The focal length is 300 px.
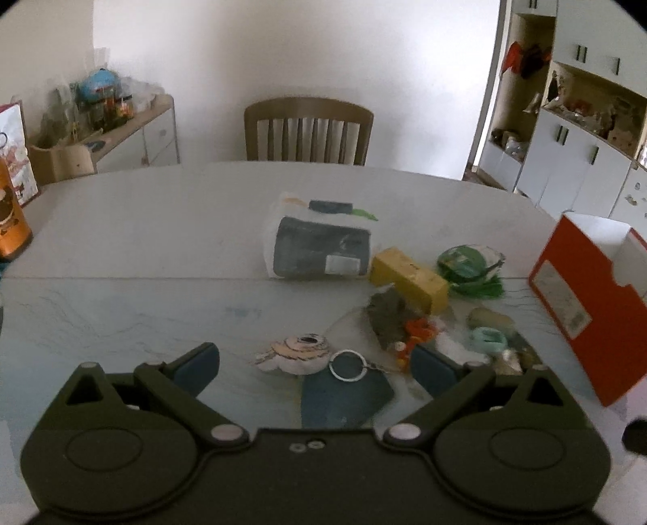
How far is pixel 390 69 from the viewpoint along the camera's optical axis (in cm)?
93.2

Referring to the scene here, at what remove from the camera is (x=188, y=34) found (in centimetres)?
67.2

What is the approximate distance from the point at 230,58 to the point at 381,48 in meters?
0.551

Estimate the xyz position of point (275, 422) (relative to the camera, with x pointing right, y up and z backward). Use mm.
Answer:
(-30, -99, -183)

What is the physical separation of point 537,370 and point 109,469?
0.383 ft

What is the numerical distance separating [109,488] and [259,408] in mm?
163

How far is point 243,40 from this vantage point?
0.750 metres

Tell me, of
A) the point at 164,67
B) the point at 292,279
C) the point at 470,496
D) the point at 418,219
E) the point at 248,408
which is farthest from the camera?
the point at 164,67

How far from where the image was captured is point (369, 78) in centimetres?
95.0

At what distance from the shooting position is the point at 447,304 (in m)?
0.284

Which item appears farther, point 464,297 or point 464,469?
point 464,297

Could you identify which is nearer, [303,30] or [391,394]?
[391,394]

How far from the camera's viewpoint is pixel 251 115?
0.845 metres

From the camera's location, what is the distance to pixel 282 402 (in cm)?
19.6

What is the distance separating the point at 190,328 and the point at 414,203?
13.57 inches

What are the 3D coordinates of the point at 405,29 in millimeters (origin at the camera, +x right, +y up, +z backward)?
(326, 931, -823)

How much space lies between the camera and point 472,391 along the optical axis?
0.071 metres

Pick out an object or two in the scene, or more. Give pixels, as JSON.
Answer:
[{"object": "round patterned keychain charm", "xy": [297, 351]}, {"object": "white table", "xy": [141, 250]}]
